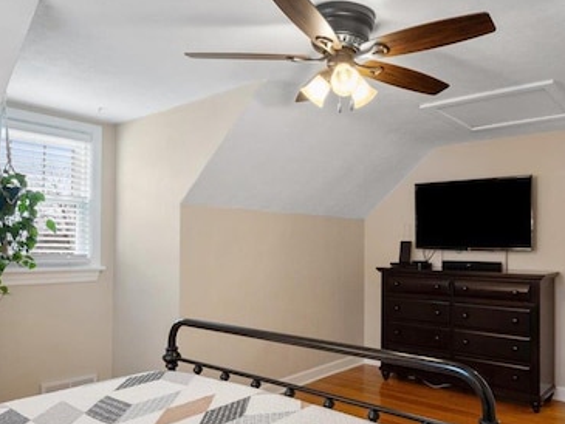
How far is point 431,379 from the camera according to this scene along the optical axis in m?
4.01

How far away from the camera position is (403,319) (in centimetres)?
420

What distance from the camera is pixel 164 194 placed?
3.72 metres

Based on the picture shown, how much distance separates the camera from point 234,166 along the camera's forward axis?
3588mm

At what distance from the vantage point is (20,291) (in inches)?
142

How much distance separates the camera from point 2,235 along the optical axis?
10.2 ft

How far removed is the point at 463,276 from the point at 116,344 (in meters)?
2.84

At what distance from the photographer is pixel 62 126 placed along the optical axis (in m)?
3.90

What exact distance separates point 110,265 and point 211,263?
2.93ft

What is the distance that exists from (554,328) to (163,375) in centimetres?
321

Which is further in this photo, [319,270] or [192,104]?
[319,270]

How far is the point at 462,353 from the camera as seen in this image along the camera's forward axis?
3.77 m

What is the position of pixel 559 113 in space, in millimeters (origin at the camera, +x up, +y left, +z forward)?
(723, -2035, 3411)

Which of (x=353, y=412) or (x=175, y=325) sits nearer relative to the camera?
(x=175, y=325)

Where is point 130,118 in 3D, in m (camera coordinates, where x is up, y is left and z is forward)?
(0.71, 1.14, 4.00)

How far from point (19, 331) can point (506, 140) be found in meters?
4.09

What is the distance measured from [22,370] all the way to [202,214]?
5.32ft

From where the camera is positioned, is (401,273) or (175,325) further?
(401,273)

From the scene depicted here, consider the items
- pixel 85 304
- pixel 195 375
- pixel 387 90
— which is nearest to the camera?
pixel 195 375

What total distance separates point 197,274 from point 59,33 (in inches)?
69.2

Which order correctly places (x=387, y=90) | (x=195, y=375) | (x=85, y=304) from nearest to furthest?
(x=195, y=375)
(x=387, y=90)
(x=85, y=304)

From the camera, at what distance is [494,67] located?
273cm

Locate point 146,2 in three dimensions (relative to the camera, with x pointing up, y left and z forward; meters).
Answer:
(0.88, 0.56, 2.22)
